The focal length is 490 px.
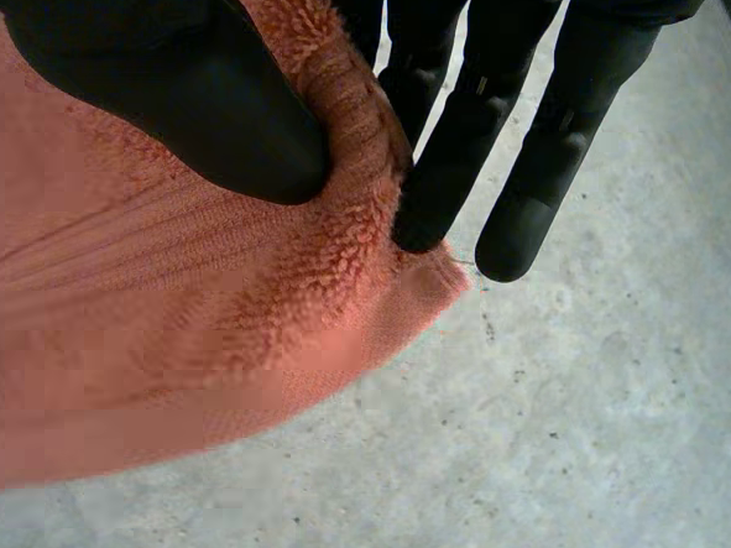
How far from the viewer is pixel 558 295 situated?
2.307 ft

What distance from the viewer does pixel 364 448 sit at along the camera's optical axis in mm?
575

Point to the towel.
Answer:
(151, 319)

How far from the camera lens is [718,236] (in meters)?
0.861

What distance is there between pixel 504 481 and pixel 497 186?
0.408 m

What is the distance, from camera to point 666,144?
0.831 m

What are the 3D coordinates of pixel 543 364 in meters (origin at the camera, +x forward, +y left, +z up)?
(0.679, -0.246, -0.125)

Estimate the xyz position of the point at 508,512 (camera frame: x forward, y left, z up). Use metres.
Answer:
(0.634, -0.186, -0.309)

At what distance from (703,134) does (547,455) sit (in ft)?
2.146

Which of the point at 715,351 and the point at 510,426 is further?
the point at 715,351

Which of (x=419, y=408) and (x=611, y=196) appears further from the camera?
(x=611, y=196)

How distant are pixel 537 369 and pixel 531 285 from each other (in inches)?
4.57

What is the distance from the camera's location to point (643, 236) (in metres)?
0.785

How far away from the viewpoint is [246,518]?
51.1 centimetres

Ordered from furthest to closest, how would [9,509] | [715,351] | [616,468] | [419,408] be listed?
[715,351]
[616,468]
[419,408]
[9,509]

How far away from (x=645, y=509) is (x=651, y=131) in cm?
59.8

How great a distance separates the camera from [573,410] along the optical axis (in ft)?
2.263

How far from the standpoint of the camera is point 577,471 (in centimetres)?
67.9
